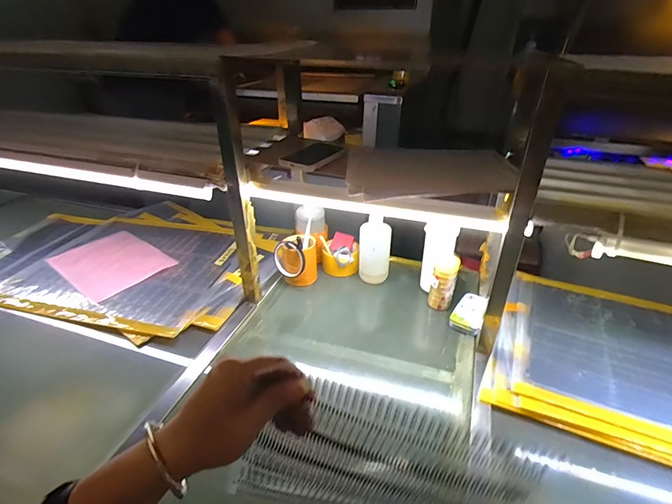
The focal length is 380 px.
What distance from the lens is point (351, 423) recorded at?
1.015ft

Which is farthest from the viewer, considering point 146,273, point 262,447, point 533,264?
point 533,264

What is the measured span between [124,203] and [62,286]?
1.895 feet

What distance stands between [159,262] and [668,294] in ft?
5.621

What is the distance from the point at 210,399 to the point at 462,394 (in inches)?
19.88

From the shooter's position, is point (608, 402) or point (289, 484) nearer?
point (289, 484)

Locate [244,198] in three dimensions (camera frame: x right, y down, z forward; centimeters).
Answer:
(-18.0, -10.4, 75.5)

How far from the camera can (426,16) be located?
191.8cm

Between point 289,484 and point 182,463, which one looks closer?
point 182,463

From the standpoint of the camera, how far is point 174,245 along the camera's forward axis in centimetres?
103.2

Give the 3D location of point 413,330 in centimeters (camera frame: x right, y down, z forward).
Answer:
(18.4, 18.8, 91.5)

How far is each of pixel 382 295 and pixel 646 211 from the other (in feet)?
1.741

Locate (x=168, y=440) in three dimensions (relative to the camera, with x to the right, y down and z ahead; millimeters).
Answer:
(-126, 142, 289)

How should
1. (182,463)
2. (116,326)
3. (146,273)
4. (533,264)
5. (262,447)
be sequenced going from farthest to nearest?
1. (533,264)
2. (146,273)
3. (116,326)
4. (262,447)
5. (182,463)

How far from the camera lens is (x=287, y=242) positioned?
0.866 meters

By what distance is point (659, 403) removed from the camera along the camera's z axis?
2.075 feet

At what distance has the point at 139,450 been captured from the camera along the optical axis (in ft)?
0.969

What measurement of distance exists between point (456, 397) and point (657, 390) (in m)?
0.345

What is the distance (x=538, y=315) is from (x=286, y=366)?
70.6 cm

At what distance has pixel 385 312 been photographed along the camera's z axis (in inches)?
36.75

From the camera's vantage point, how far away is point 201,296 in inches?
33.29

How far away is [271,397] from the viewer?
0.990ft

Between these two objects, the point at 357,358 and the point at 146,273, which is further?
the point at 146,273
